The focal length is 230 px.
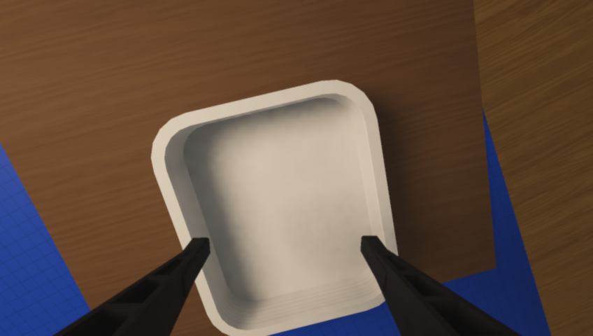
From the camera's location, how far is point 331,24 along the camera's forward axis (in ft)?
0.534

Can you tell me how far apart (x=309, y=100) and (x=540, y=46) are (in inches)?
54.82

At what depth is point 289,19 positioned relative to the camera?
0.526 feet

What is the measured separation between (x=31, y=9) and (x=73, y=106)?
62mm

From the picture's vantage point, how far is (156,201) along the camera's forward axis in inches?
7.08

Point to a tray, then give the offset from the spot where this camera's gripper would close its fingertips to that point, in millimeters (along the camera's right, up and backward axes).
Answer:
[280,204], offset (-8, 12, -59)

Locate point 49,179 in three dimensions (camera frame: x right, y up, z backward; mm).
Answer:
(-181, -8, -172)

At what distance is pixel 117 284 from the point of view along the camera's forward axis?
192mm

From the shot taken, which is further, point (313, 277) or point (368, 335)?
point (368, 335)

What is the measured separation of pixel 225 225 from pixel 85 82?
138 mm

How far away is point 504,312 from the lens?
0.225 m

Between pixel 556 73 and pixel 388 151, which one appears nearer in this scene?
pixel 388 151

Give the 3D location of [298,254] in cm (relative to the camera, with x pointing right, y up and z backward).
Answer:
(0.2, -7.1, -19.3)

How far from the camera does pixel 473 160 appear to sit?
190mm

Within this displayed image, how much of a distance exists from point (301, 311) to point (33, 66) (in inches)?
9.97

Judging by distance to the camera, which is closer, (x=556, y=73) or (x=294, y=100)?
(x=294, y=100)

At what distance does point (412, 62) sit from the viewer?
171 mm

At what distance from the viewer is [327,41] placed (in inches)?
6.49
